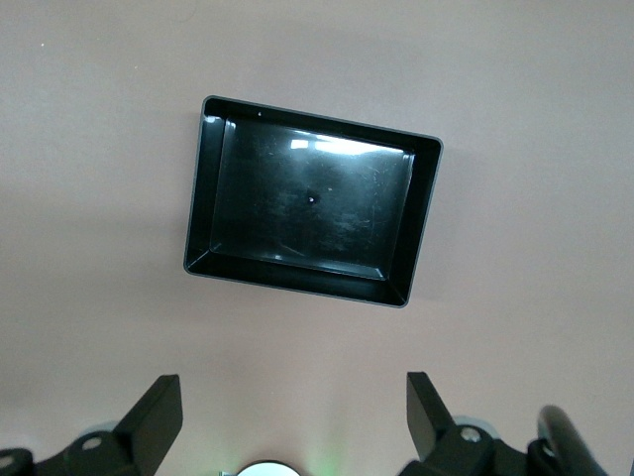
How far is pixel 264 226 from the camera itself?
2.054 ft

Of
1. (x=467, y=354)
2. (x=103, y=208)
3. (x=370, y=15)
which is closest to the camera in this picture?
(x=370, y=15)

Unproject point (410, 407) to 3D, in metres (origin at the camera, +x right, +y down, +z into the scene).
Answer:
(0.033, 0.062, 0.140)

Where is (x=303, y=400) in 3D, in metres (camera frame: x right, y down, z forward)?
(-0.029, 0.288, 0.685)

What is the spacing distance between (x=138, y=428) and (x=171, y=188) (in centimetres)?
54.8

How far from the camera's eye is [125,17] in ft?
1.843

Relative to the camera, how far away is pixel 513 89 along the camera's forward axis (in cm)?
59.0

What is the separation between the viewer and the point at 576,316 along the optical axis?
661mm

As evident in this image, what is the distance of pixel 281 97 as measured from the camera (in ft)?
1.931

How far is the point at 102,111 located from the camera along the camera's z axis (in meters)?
0.587

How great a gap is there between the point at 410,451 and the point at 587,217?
517 millimetres

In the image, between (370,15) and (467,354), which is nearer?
(370,15)

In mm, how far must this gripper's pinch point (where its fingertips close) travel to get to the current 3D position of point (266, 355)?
531

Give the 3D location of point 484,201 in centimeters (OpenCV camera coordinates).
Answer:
(27.0, -6.2, 62.3)

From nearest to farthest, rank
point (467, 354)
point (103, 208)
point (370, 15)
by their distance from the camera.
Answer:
1. point (370, 15)
2. point (103, 208)
3. point (467, 354)

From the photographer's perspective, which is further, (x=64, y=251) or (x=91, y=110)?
(x=64, y=251)

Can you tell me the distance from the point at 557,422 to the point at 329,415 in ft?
1.828

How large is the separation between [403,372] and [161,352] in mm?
426

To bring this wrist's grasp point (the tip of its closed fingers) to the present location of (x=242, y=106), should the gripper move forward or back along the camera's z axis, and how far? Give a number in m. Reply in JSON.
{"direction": "forward", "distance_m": 0.343}

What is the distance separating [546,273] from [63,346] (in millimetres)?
839

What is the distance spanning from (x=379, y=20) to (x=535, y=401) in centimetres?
70.2

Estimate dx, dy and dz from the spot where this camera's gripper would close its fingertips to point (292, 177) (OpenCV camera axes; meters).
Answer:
(-0.032, -0.159, 0.447)

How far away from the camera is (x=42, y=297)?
25.26 inches

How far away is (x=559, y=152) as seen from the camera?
609mm

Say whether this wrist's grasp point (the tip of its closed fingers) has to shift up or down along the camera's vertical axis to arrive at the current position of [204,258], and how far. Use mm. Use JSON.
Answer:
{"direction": "up", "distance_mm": 31}

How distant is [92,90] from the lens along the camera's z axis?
1.904ft

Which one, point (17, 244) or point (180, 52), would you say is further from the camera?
point (17, 244)
